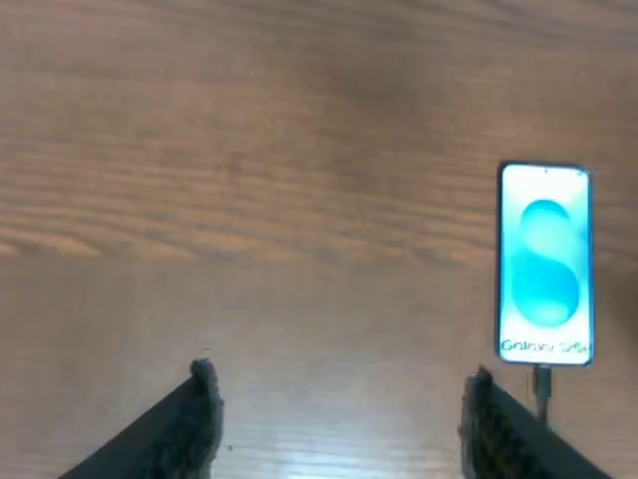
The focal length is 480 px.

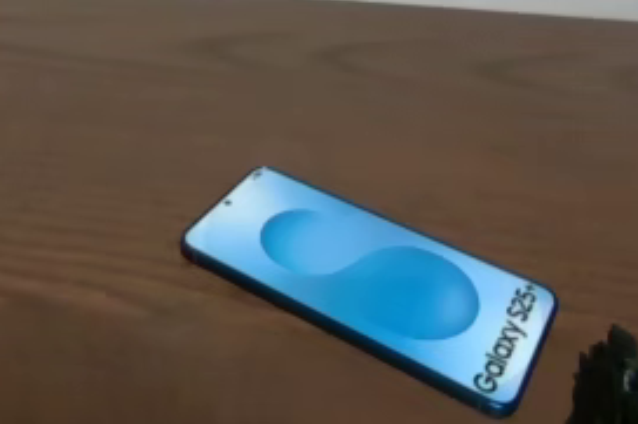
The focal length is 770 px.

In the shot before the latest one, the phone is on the right.
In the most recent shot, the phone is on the right.
